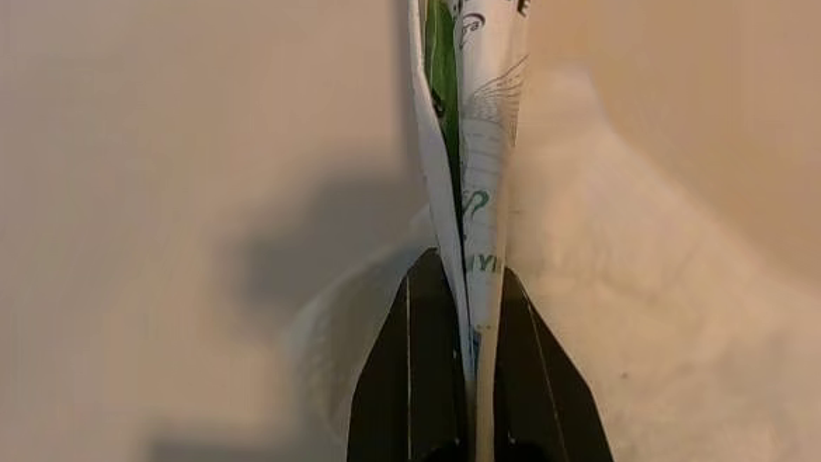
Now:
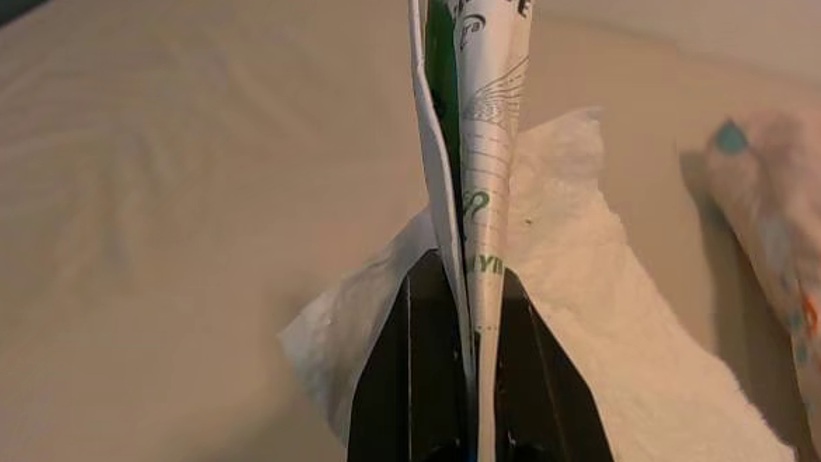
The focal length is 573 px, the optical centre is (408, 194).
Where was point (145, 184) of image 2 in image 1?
out of view
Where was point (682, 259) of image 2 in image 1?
out of view
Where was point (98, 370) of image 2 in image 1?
out of view
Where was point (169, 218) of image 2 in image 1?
out of view
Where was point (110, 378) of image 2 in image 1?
out of view
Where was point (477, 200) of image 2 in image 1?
moved
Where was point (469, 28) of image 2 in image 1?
moved
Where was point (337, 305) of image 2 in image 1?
moved
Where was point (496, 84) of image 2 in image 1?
moved
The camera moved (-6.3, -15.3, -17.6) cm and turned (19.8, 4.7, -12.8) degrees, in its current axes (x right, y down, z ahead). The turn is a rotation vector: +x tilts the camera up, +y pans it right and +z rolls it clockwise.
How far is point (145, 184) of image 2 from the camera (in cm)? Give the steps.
Match in image 1: out of view, so can't triangulate
Depth ~ 53.2 cm
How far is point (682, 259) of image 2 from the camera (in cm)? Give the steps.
Match in image 1: out of view, so can't triangulate
Depth ~ 45.7 cm
